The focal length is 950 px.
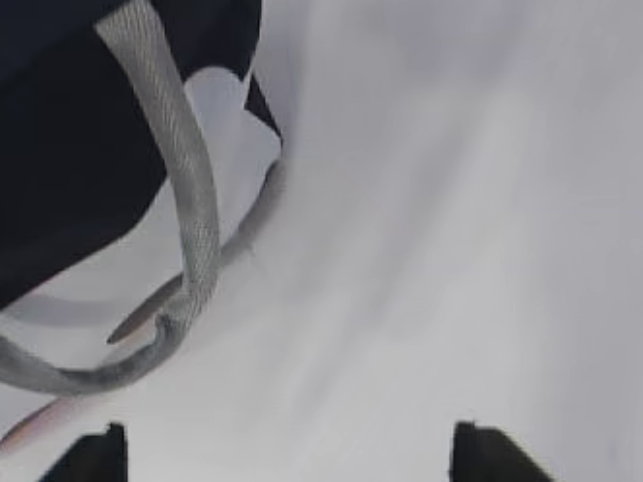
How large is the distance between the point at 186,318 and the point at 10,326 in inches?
2.67

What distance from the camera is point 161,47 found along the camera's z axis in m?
0.312

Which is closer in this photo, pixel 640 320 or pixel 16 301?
pixel 16 301

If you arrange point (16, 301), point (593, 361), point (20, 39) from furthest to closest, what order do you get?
point (593, 361) → point (16, 301) → point (20, 39)

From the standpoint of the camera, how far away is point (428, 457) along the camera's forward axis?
0.451 m

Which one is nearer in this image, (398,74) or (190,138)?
(190,138)

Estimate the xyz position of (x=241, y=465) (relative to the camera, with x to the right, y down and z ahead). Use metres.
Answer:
(-0.039, 0.109, 0.456)

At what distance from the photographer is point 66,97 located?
300mm

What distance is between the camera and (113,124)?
0.323 m

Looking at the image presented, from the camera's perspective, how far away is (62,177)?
1.056 feet

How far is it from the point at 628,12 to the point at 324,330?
0.241m

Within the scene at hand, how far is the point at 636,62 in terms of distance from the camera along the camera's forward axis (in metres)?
0.519

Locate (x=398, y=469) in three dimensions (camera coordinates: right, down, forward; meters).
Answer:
(0.037, 0.109, 0.450)

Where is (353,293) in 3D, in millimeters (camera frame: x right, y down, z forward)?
(16, 27, 483)

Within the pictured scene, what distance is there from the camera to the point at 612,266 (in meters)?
0.480

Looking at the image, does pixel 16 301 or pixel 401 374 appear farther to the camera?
pixel 401 374

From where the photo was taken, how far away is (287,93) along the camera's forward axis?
527 mm

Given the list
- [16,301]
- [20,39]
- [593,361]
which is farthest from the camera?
[593,361]

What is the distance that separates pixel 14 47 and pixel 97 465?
8.33 inches

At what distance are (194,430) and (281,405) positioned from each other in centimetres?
4.5

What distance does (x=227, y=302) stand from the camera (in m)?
0.486

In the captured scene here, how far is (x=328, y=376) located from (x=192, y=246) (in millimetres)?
128

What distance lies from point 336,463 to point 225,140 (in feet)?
0.536
